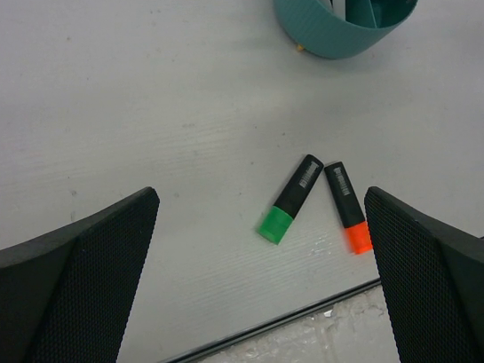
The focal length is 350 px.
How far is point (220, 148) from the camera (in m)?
0.369
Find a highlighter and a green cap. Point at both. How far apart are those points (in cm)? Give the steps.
Highlighter: pixel (287, 205), depth ≈ 36.5 cm
Green cap: pixel (277, 221), depth ≈ 35.9 cm
Difference across the image ≈ 1.9 cm
Depth difference = 36.5 - 35.9 = 0.6 cm
Total distance = sqrt(difference across the image^2 + depth difference^2) = sqrt(1.9^2 + 0.6^2) = 2.0 cm
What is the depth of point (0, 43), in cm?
32.1
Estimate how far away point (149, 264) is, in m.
0.329
